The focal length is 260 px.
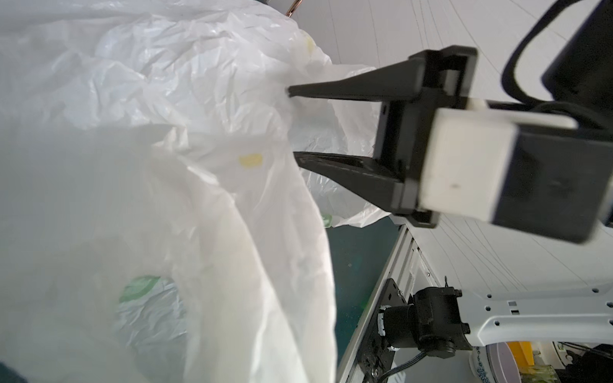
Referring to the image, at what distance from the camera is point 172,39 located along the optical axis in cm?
12.0

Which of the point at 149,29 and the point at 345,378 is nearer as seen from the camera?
the point at 149,29

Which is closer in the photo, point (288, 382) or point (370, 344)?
point (288, 382)

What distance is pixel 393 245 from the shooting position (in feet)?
2.111

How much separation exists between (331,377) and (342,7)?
2.318 feet

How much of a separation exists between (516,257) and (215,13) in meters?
0.749

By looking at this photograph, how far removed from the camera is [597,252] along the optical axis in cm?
53.7

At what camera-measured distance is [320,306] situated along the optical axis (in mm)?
92

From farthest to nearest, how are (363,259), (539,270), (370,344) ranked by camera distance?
(539,270)
(363,259)
(370,344)

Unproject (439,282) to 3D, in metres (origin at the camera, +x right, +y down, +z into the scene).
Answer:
(0.361, 0.231, 0.725)

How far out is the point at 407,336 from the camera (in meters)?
0.437

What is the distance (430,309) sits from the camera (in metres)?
0.403

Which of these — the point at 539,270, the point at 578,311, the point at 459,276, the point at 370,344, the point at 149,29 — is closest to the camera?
the point at 149,29

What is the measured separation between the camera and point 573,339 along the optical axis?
314 millimetres

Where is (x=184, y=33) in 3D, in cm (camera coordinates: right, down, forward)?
(-6.1, -7.4, 12.2)

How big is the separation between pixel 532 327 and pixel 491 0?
1.713 ft

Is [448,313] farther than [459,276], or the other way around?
[459,276]

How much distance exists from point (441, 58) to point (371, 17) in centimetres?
56.2

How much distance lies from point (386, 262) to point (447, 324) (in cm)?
21.1

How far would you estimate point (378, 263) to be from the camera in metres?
0.565

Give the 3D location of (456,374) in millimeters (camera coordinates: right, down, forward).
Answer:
(345, 394, 625)

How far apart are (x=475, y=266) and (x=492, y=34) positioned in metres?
0.492

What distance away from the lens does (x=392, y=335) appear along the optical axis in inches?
17.77
